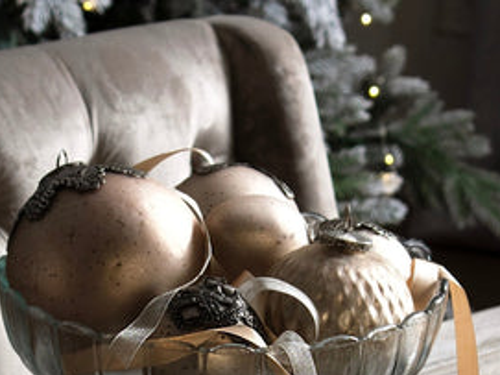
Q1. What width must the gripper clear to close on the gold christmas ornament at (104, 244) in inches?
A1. 4.0

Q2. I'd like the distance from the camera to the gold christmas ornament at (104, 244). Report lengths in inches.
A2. 41.2

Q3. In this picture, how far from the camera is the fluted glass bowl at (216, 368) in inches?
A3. 39.8

